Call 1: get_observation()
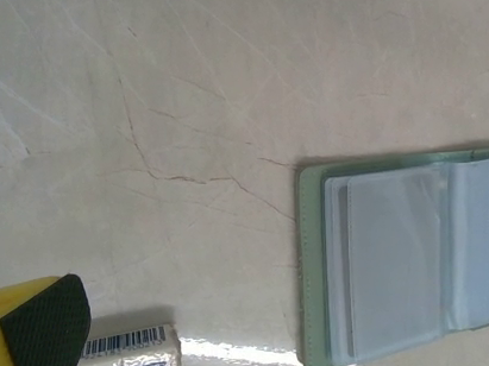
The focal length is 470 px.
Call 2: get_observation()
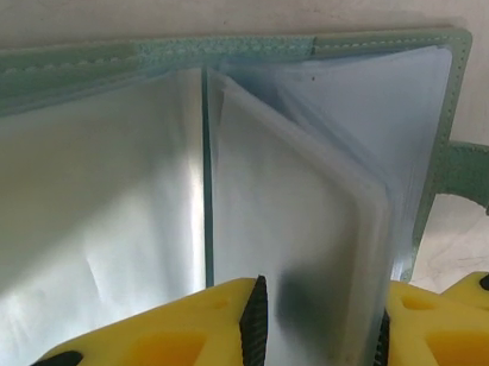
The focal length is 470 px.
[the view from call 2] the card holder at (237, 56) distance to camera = 11.3 centimetres
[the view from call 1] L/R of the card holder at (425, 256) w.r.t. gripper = Right
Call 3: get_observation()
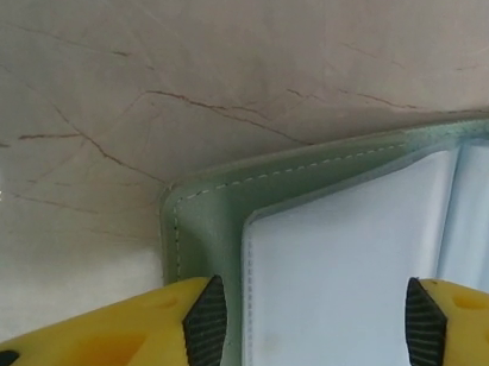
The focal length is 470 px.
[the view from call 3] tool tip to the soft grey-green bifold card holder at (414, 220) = 4.1 centimetres
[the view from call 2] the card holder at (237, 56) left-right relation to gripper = Left
